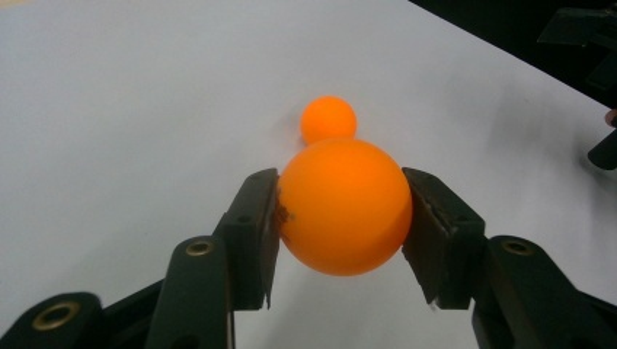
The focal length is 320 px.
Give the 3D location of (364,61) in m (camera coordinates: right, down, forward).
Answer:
(0.056, -0.113, 0.316)

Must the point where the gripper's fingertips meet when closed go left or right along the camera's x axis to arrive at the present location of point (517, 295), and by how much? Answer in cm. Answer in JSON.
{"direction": "right", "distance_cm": 2.6}

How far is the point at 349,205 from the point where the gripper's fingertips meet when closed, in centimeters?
4.5

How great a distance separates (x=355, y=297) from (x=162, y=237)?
0.11 meters

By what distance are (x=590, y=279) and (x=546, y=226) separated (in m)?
0.04

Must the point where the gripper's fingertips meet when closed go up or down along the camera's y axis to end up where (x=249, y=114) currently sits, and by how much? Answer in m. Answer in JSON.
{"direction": "up", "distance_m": 0.054}

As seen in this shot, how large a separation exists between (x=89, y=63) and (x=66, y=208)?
0.12 m

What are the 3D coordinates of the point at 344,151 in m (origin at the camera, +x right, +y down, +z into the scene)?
(0.008, -0.005, 0.075)

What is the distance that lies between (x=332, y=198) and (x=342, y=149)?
1.4 centimetres

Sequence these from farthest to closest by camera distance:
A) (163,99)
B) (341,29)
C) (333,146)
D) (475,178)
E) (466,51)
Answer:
(466,51) > (341,29) > (475,178) > (163,99) > (333,146)

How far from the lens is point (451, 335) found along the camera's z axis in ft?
0.59

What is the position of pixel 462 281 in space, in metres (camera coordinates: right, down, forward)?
(0.033, 0.023, 0.068)

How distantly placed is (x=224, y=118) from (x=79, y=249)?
0.12 meters

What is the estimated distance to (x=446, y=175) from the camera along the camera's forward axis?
25.2 cm

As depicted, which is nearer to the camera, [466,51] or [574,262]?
[574,262]

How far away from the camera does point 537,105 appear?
34.8cm

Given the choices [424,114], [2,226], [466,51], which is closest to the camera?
[2,226]

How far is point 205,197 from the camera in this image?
0.19 m

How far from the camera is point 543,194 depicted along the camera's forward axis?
0.27 metres

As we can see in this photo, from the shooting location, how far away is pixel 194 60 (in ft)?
0.86

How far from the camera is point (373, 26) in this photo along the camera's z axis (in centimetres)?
35.9

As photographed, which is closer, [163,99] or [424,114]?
[163,99]

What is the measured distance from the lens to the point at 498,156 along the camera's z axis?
28.2cm

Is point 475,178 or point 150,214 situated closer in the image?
point 150,214

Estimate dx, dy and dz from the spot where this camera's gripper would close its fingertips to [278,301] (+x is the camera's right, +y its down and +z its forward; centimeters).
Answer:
(-2.6, 6.1, 5.6)

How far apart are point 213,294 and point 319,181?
3.2 centimetres

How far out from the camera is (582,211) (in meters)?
0.27
